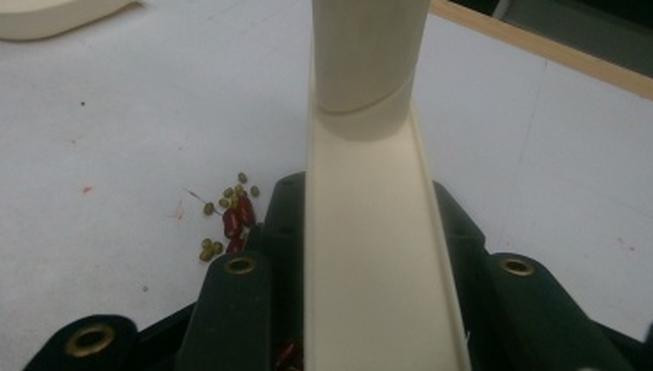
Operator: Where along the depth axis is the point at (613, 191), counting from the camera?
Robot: Its depth is about 9.2 inches.
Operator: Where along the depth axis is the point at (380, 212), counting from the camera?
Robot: Its depth is about 3.3 inches.
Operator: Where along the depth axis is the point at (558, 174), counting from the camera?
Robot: Its depth is about 9.2 inches.
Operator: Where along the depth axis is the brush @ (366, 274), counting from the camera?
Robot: Its depth is about 2.9 inches.
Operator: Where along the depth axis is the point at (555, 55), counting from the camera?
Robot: Its depth is about 15.0 inches.
